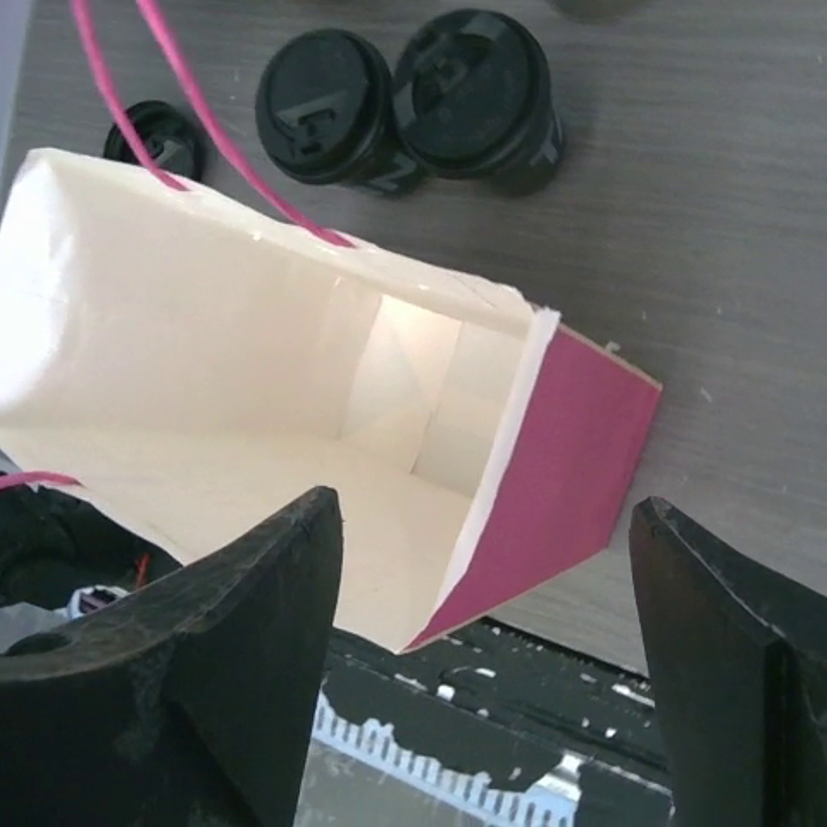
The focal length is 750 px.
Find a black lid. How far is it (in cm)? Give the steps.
Position in the image: (323, 93)
Edge pixels: (273, 157), (366, 44)
Size in the image = √((366 - 273)² + (157 - 44)²) = 146 px
Actual size ≈ 8.4 cm
Depth = focal length · actual size / size in the image = 750 · 8.4 / 146 = 43.2 cm
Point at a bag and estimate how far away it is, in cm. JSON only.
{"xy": [216, 362], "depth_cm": 39.7}
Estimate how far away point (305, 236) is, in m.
0.242
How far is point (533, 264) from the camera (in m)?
0.490
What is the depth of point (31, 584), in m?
0.504
